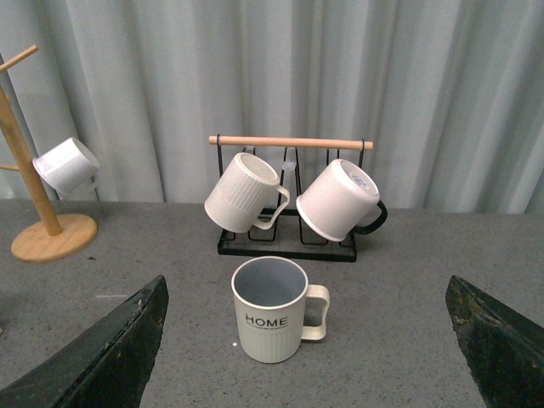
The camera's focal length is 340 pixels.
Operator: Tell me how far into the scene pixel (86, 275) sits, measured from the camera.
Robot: 51.8cm
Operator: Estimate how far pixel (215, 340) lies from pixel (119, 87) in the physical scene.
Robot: 44.8cm
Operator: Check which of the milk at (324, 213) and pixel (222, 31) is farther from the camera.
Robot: I'd need a view that shows the milk, and this one doesn't.
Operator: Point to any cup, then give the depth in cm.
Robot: (270, 310), 33.7cm
